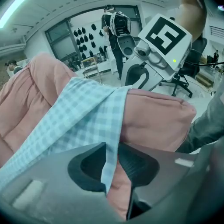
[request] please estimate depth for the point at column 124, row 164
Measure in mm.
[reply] 82 millimeters
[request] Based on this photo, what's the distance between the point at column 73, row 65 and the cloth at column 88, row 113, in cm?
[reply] 294.8 centimeters
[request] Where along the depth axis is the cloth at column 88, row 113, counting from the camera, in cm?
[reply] 11.7 centimeters
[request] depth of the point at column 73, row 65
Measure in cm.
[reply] 200.0 centimeters
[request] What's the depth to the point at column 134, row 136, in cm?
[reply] 9.1 centimeters
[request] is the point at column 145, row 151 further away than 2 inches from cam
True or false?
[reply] True
